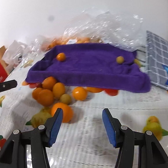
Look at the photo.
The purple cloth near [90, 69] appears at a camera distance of 10.9 inches.
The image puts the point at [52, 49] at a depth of 14.5 inches.
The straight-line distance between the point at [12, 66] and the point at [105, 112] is 34.1 inches.
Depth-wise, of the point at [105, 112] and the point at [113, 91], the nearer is the point at [105, 112].
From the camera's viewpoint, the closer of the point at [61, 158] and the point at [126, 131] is the point at [126, 131].
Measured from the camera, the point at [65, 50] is 15.3 inches away.
